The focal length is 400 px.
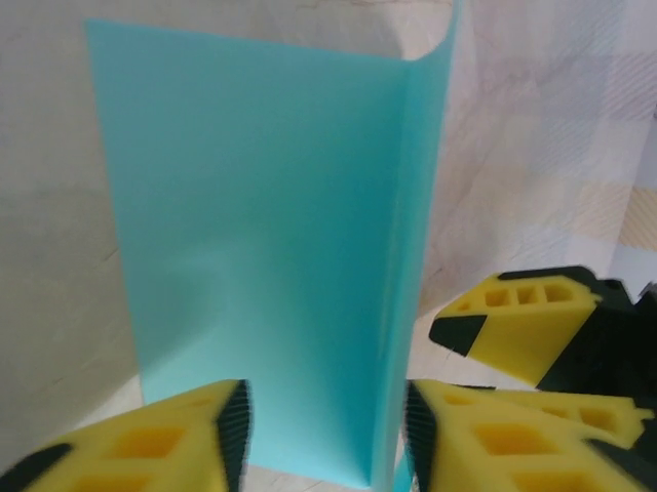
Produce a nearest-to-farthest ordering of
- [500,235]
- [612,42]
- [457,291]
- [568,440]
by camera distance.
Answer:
[568,440] < [457,291] < [500,235] < [612,42]

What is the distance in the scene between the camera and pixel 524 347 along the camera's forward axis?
0.173 metres

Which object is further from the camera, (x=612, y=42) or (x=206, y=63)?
(x=612, y=42)

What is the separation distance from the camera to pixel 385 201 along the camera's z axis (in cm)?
13.9

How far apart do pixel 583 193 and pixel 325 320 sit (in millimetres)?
317

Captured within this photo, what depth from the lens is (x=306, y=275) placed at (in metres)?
0.124

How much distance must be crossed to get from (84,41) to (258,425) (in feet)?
0.366

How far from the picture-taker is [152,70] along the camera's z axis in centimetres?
8.0

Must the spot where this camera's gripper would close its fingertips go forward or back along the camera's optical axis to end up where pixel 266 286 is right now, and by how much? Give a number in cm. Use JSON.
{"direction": "forward", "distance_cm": 2.3}

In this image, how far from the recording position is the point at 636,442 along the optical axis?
0.115m

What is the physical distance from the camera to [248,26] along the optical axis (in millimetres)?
92

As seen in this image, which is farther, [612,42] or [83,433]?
[612,42]

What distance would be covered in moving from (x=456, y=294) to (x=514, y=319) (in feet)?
0.163

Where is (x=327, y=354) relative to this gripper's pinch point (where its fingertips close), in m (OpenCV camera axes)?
(0.001, 0.002, 0.048)

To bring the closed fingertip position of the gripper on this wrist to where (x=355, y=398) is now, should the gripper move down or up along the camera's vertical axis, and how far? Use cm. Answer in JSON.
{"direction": "down", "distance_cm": 2.4}

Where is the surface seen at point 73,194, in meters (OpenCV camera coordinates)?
(-0.047, -0.010, 0.076)

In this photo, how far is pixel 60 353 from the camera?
0.268 ft

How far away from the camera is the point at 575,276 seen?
0.557 feet

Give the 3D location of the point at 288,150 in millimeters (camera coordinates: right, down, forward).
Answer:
(-9, -26, 109)

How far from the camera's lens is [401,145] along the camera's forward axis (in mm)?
137

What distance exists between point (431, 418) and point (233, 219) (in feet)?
0.212

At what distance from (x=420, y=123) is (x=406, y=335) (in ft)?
0.293

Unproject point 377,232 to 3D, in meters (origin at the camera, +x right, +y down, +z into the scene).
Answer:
(0.019, -0.005, 0.141)

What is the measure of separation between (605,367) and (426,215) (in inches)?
3.93

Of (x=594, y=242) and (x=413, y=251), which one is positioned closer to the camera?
(x=413, y=251)

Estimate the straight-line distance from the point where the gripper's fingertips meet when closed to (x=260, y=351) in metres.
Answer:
0.034

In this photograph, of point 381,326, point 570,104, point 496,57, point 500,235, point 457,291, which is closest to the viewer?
point 381,326
